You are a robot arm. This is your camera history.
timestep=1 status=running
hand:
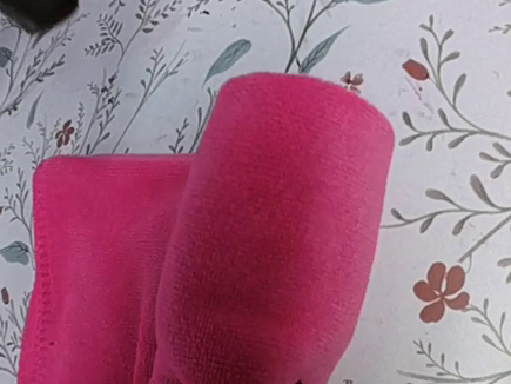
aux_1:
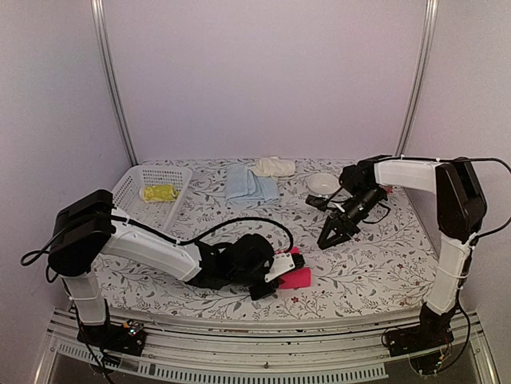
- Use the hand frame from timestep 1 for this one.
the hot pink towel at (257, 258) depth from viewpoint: 8 centimetres
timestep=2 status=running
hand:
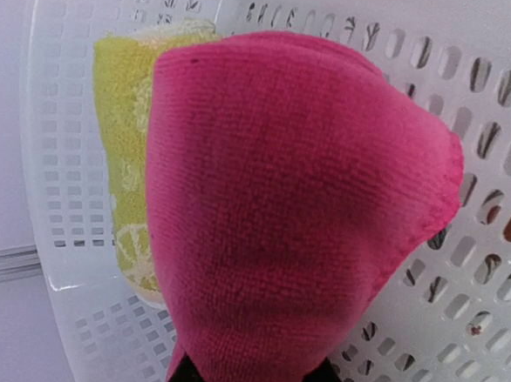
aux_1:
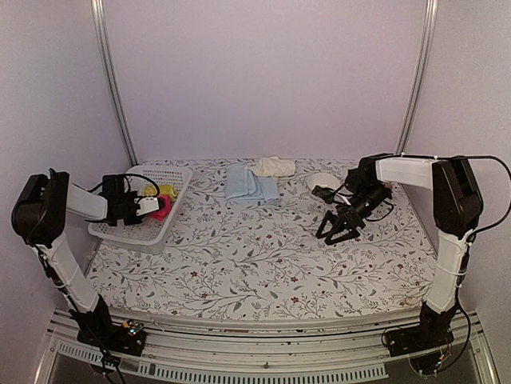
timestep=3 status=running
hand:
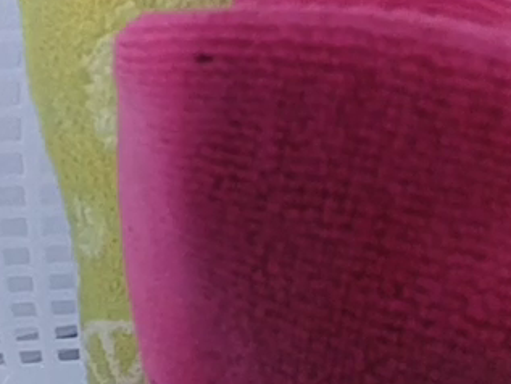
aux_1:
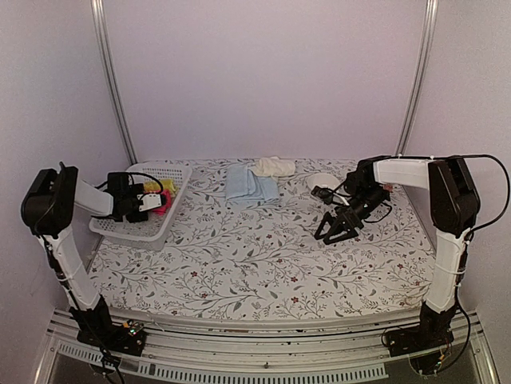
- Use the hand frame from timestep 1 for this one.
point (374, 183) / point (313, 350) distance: 4 centimetres
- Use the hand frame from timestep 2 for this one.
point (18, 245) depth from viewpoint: 32 centimetres
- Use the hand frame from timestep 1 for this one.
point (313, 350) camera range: 8 centimetres
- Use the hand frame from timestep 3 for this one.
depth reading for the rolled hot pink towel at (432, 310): 5 centimetres
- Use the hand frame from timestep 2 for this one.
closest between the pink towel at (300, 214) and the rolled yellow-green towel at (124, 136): The pink towel
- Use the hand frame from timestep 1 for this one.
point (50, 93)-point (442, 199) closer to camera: Point (442, 199)
